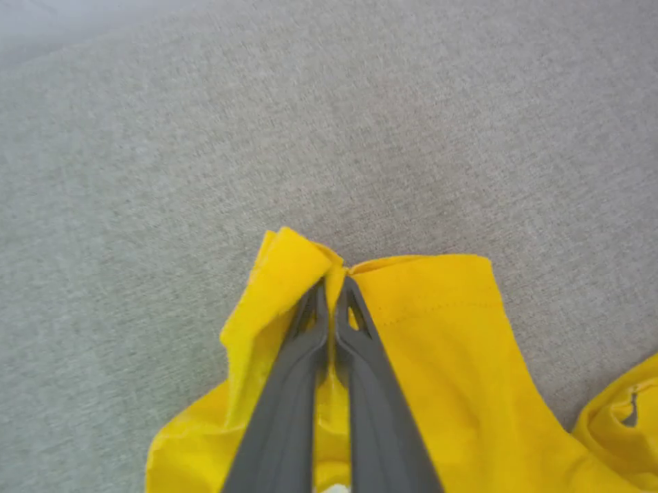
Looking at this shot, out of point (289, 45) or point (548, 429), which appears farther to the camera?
point (289, 45)

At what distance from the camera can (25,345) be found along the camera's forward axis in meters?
0.117

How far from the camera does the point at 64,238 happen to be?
127 millimetres

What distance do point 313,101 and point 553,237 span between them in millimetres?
117

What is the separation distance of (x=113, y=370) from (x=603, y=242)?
0.199m

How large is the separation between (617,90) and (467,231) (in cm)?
11.4

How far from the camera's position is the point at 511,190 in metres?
0.140

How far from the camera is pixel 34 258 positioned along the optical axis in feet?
0.410

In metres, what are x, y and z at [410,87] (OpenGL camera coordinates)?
(0.036, 0.071, -0.151)

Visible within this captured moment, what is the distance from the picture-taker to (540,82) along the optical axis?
0.156 meters

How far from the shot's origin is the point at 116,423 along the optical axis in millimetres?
112

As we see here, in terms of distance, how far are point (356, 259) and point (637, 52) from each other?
19.0 centimetres

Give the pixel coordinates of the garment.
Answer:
(441, 342)

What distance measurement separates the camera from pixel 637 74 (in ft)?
0.531

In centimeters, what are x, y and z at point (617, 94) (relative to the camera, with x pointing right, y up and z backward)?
(14.2, 7.6, -15.7)

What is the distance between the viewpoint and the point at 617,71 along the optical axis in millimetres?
161

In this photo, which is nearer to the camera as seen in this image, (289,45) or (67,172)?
(67,172)

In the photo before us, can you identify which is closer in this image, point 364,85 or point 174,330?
point 174,330
